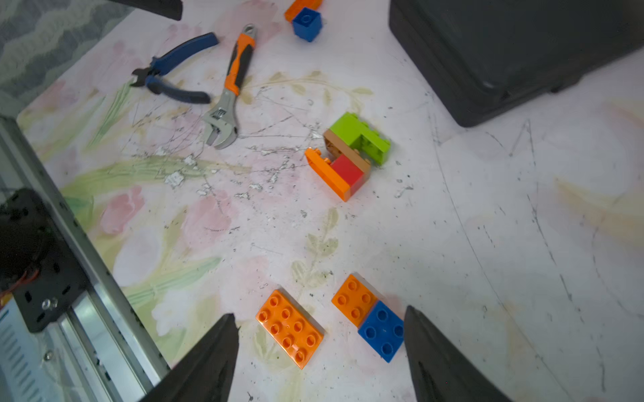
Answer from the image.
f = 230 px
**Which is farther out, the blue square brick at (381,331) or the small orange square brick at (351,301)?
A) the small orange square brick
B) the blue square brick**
A

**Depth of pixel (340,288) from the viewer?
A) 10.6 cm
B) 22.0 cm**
B

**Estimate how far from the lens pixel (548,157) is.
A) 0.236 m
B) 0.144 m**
A

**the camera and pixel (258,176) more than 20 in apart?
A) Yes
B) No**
B

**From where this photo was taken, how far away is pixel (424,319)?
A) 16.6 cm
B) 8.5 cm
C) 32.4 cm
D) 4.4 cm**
B

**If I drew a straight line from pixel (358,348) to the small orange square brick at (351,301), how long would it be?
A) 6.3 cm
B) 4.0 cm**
B

